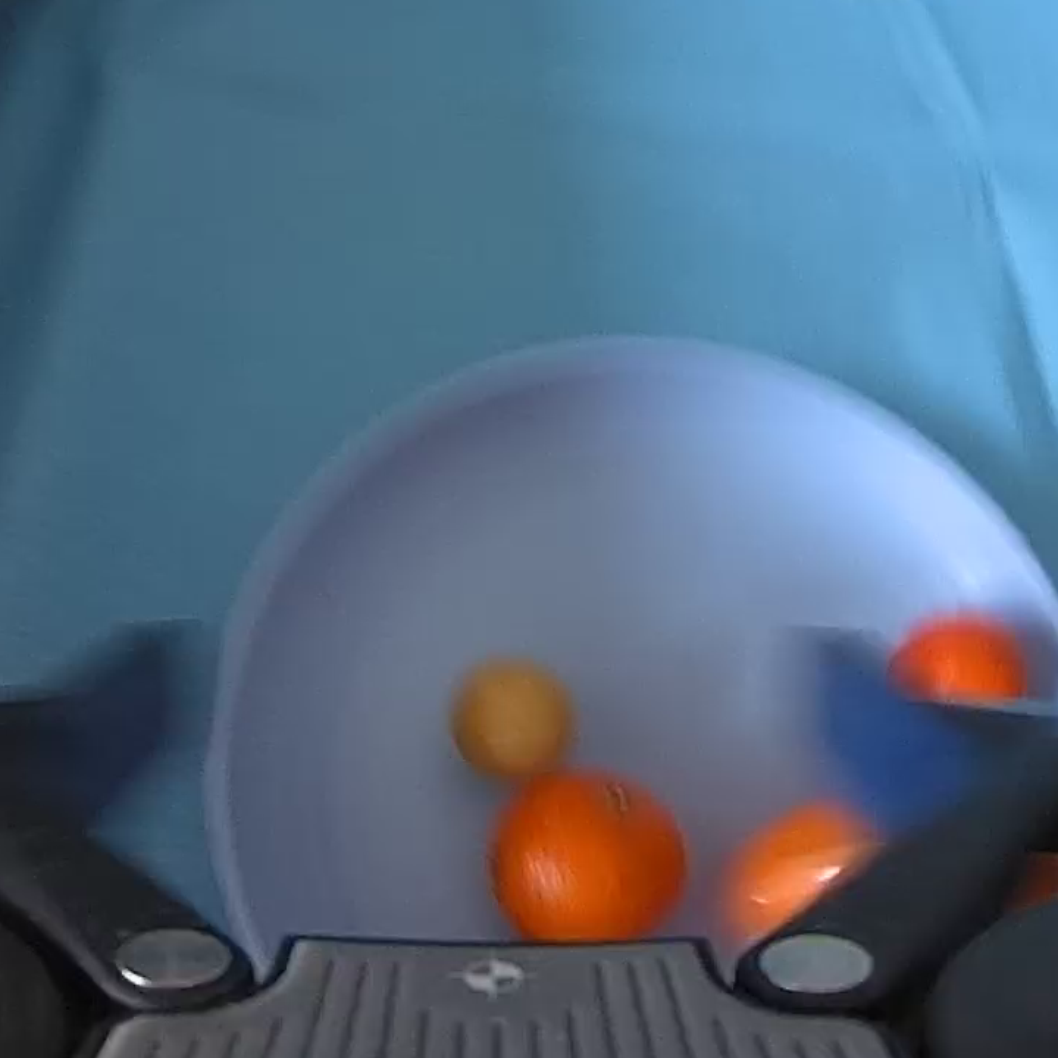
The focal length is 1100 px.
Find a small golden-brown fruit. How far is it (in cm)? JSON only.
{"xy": [513, 717], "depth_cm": 21.9}
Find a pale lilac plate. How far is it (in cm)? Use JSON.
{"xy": [620, 454], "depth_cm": 25.9}
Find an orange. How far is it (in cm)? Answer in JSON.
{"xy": [585, 857], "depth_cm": 18.6}
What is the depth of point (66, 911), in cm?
6.4
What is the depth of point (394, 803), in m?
0.210
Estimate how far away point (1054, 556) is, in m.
0.272
